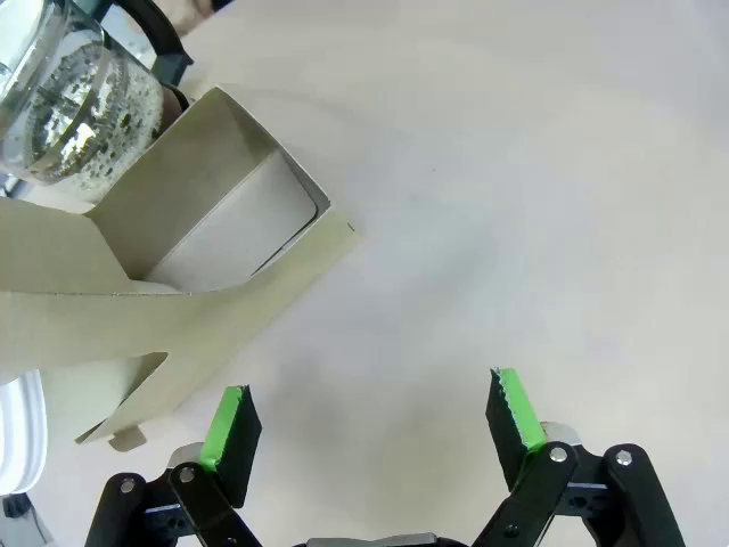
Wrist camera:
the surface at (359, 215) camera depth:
0.25 metres
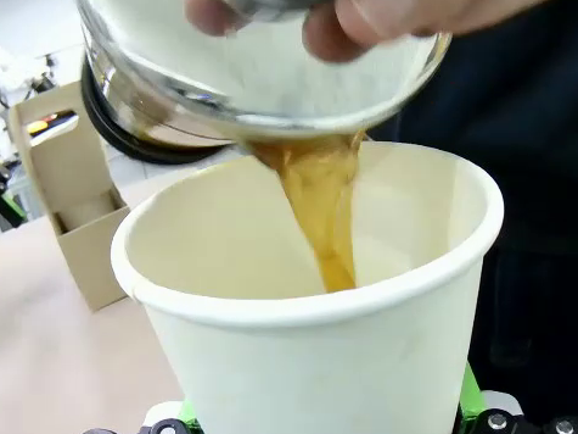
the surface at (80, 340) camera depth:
0.39 metres
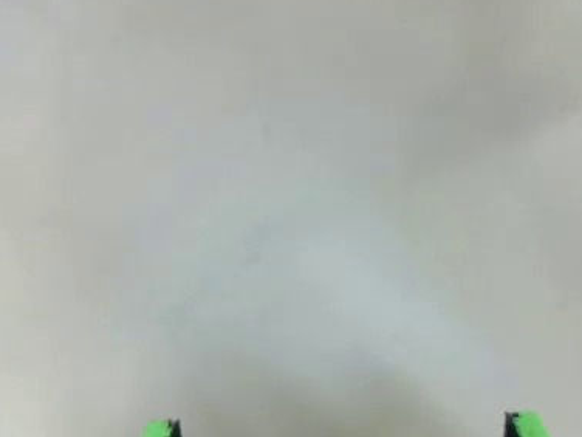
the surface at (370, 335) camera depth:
0.25 metres
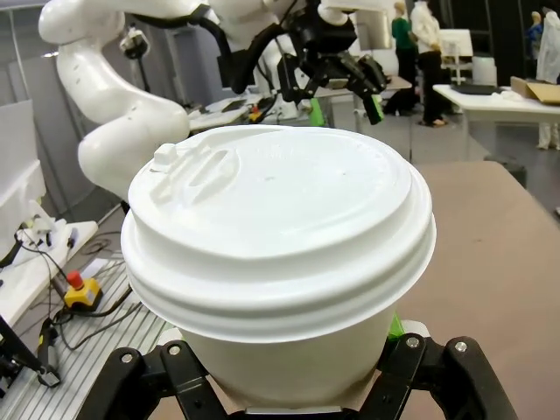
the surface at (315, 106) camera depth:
0.38 metres
